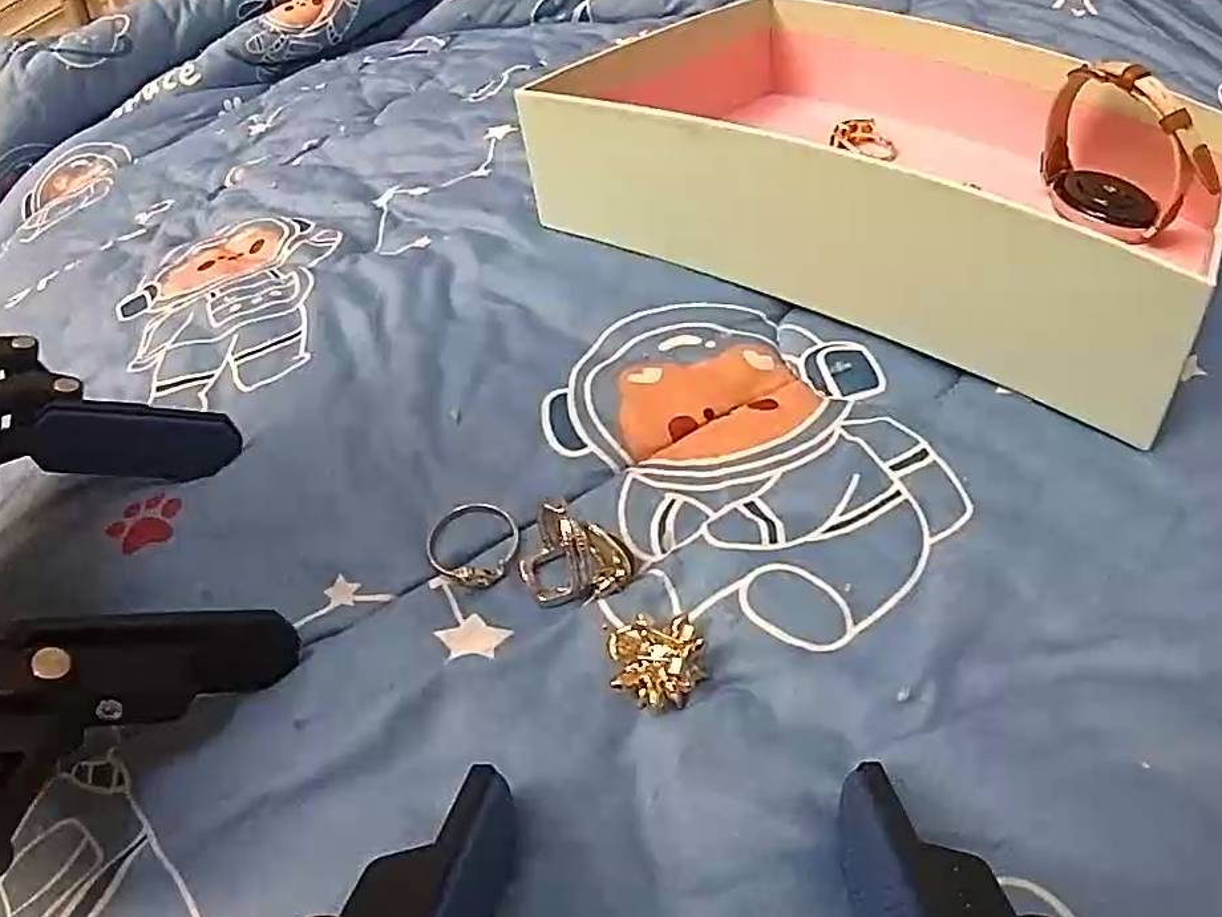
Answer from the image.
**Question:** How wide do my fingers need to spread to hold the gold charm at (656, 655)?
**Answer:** 15 millimetres.

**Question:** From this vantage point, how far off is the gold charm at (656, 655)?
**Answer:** 141 millimetres.

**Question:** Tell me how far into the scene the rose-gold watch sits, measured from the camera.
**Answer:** 232 millimetres.

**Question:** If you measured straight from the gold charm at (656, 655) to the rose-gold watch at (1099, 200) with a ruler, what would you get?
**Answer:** 225 millimetres.

